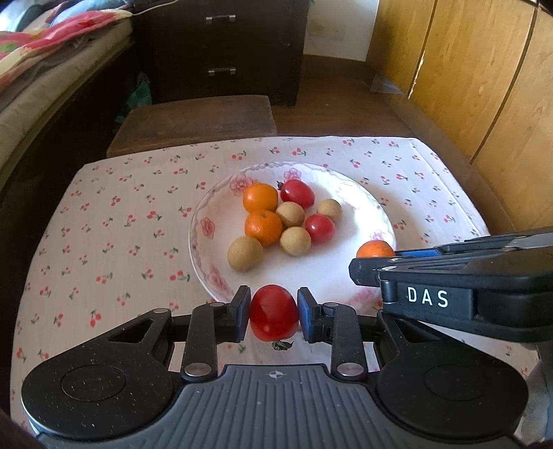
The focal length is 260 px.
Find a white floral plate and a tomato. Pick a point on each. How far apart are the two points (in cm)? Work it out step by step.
White floral plate: at (204, 241), depth ≈ 21.7 cm
Tomato: at (273, 317), depth ≈ 13.5 cm
Gap across the image ≈ 7.1 cm
Depth gap = 21.7 - 13.5 = 8.2 cm
Straight-line distance = √(gap across the image² + depth gap²) = √(7.1² + 8.2²) = 10.8 cm
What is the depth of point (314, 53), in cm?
102.8
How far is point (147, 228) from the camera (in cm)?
25.2
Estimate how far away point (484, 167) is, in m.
0.561
